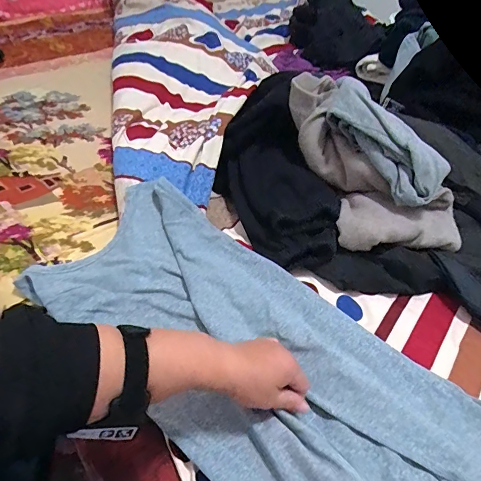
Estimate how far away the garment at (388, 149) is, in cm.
59.5
